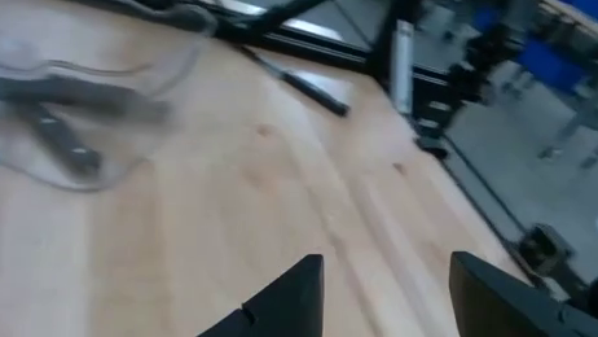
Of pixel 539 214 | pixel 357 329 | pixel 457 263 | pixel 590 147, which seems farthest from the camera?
pixel 590 147

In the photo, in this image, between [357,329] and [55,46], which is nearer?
[357,329]

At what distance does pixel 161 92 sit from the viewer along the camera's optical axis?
0.460 m

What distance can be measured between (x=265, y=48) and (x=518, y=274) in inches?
18.45

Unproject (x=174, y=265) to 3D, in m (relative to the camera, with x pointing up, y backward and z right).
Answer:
(-0.067, -0.297, -0.086)

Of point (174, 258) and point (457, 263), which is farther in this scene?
point (174, 258)

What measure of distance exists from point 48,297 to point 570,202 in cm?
320.5

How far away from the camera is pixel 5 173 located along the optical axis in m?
0.311

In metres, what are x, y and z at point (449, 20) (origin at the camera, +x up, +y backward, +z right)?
(1.567, -4.364, 1.599)

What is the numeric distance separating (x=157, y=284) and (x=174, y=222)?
0.189 feet

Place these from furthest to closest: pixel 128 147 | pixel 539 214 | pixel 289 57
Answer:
pixel 539 214 > pixel 289 57 > pixel 128 147

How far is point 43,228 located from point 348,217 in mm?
246

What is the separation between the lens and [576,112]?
325.1 centimetres

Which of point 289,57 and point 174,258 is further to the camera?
point 289,57

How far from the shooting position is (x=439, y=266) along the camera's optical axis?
1.298ft

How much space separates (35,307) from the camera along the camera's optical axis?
0.245 m

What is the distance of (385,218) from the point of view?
42.7 cm

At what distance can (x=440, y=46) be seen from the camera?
4221 millimetres

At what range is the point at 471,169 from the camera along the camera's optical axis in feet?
8.419

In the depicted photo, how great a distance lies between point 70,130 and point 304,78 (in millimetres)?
345

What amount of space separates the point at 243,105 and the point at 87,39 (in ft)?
0.583

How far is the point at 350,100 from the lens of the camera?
625 millimetres

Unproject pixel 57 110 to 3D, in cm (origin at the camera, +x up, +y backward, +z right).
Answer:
(4.8, -37.9, -20.2)
